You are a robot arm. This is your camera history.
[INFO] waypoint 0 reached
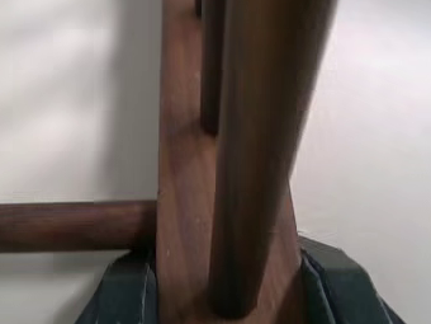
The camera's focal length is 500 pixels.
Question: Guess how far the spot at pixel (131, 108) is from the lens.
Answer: Around 13.0 centimeters

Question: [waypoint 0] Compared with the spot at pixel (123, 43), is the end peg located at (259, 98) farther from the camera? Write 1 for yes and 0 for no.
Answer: 0

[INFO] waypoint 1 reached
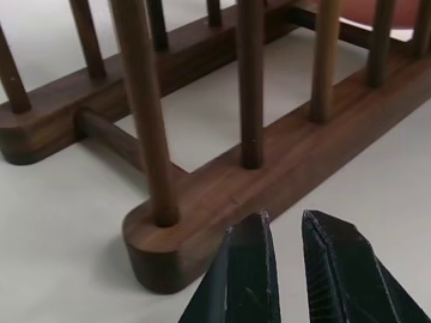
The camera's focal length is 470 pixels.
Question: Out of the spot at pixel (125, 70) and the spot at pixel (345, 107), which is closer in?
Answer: The spot at pixel (125, 70)

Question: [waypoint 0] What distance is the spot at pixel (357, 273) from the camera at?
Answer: Around 7.7 centimeters

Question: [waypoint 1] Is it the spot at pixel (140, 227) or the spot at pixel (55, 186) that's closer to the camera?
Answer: The spot at pixel (140, 227)

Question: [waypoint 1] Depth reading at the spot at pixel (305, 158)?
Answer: Around 16.8 centimeters

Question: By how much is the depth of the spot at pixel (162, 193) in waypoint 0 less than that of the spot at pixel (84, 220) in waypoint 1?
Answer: 8.2 centimeters

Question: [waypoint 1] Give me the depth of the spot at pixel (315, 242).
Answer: Around 8.4 centimeters

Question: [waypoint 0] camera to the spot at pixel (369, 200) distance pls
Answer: Around 11.4 centimeters

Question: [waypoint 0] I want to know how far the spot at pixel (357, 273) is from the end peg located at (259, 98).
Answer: Around 3.8 centimeters

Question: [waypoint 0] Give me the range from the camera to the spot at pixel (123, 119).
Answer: Around 12.7 centimeters

